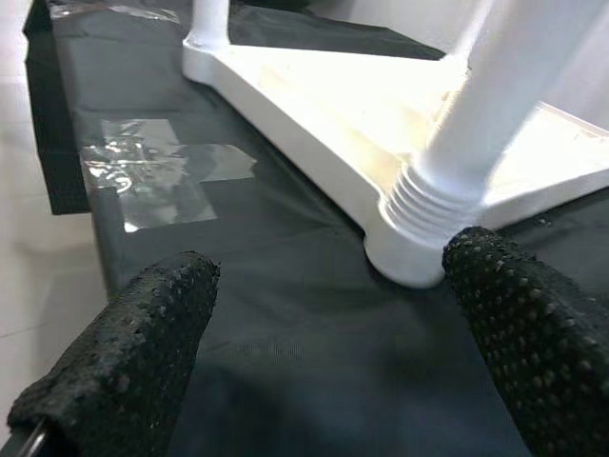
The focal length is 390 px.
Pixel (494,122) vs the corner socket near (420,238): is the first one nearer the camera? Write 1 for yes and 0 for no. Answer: 1
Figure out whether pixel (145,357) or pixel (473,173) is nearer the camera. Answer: Pixel (145,357).
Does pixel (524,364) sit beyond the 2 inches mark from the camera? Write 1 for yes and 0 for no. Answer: 1
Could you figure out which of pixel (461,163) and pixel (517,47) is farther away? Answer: Pixel (461,163).
